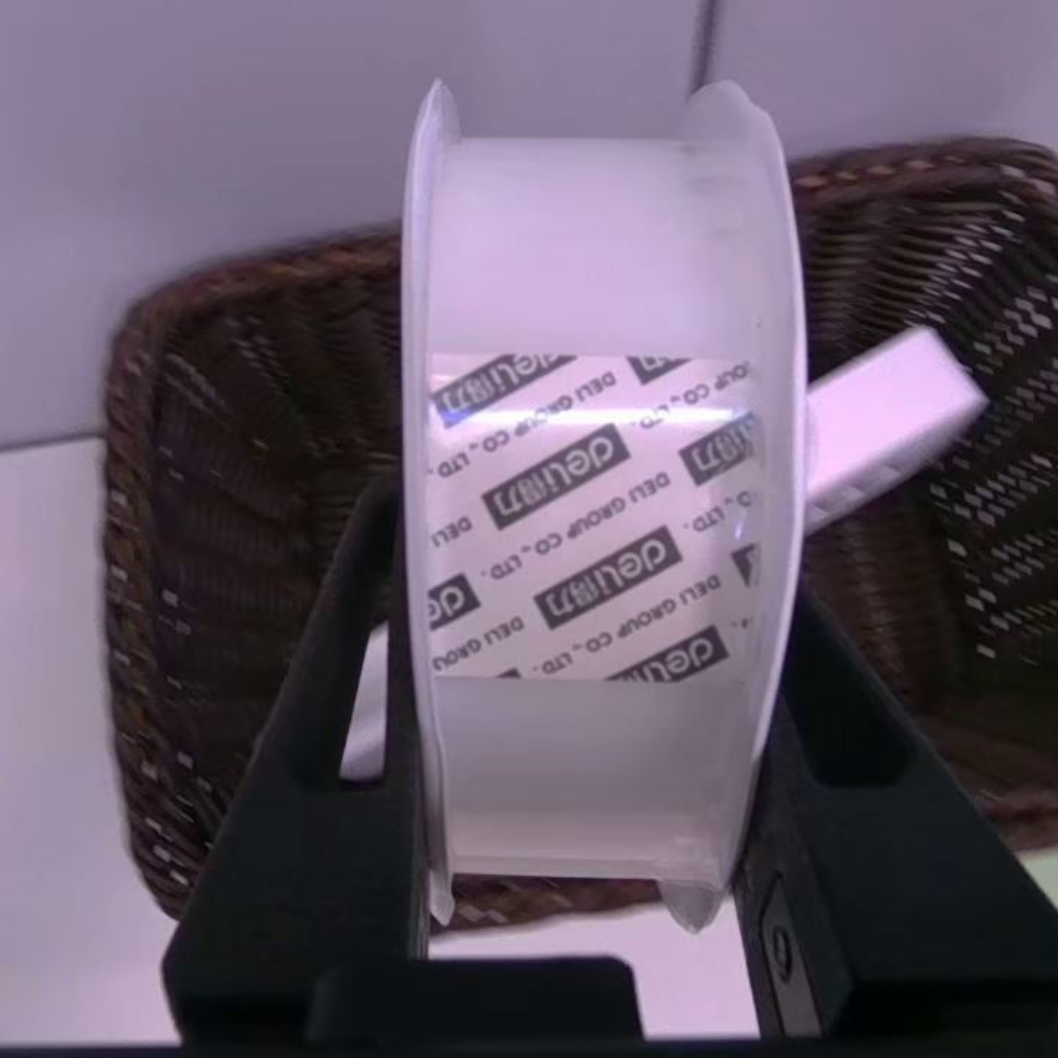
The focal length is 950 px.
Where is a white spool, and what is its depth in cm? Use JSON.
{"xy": [594, 247], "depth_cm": 9.0}
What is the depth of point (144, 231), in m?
0.287
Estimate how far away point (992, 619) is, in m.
0.317
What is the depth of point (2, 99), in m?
0.238
